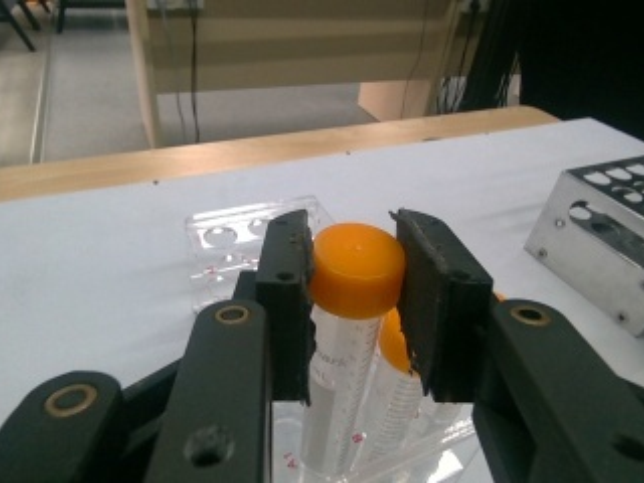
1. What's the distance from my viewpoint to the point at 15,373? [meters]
0.228 meters
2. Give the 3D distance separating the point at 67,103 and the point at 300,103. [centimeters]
118.3 centimeters
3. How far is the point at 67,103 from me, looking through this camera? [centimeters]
212.6 centimeters
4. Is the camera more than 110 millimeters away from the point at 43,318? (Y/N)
Y
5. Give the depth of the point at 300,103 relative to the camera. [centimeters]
237.8 centimeters
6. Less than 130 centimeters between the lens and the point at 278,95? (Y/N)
N
